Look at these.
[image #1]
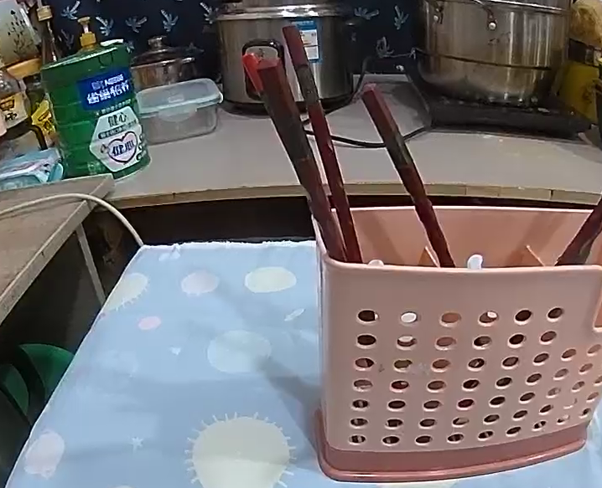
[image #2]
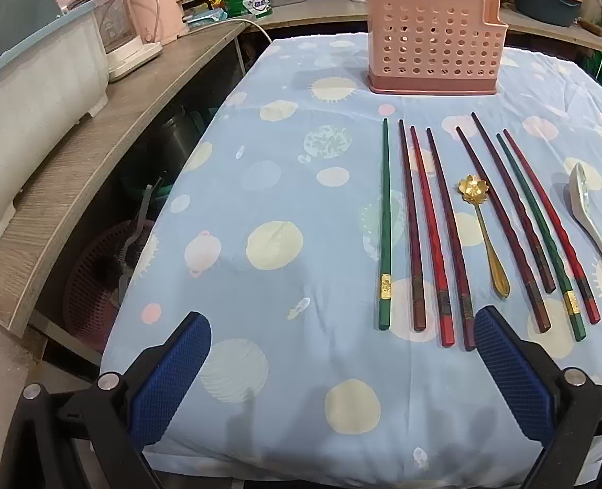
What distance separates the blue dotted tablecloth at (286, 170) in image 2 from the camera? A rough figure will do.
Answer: Approximately 308 millimeters
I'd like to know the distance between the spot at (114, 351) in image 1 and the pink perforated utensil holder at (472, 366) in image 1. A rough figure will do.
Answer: Approximately 278 millimeters
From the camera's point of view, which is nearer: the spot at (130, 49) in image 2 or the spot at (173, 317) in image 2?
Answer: The spot at (173, 317) in image 2
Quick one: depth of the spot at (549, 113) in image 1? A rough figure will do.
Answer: Approximately 761 millimeters
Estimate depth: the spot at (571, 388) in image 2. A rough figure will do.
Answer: Approximately 54 millimeters
